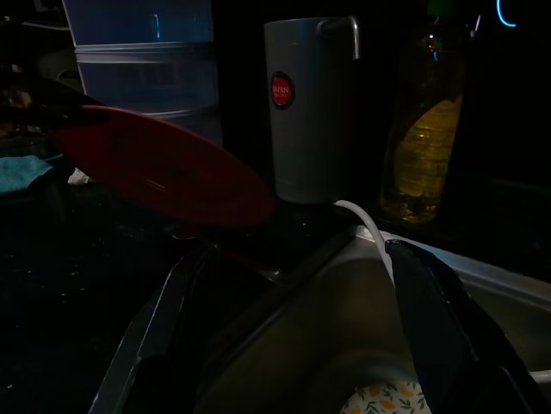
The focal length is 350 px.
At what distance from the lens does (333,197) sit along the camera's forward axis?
1.597 ft

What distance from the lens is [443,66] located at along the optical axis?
37.7cm

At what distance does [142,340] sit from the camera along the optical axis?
0.067m

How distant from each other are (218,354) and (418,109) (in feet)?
1.130

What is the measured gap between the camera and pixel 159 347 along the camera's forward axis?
0.066 m

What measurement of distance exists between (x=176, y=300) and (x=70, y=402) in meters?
0.224

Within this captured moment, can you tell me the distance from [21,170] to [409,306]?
0.692m

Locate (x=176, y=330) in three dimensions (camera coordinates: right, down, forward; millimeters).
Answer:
(-20, 26, 70)

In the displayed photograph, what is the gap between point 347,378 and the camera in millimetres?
455

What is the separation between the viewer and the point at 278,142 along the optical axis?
0.483 meters

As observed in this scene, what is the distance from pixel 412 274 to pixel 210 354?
246 mm

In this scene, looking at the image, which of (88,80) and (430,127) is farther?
(88,80)

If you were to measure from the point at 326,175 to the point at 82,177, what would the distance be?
0.412 metres

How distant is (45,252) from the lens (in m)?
0.389

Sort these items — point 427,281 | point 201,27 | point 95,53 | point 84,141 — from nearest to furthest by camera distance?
point 427,281 → point 84,141 → point 95,53 → point 201,27

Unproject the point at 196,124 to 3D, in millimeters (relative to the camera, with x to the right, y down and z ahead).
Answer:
(-134, -129, 597)

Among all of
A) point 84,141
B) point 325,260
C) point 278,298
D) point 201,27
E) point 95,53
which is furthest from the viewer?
point 201,27

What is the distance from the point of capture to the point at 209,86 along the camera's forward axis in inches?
24.41

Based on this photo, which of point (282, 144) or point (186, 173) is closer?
point (186, 173)

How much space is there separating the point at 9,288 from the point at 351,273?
364mm

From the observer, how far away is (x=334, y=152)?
461 millimetres

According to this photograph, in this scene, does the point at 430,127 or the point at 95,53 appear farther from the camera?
the point at 95,53

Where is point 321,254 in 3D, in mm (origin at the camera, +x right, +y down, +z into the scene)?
(57, 66, 418)
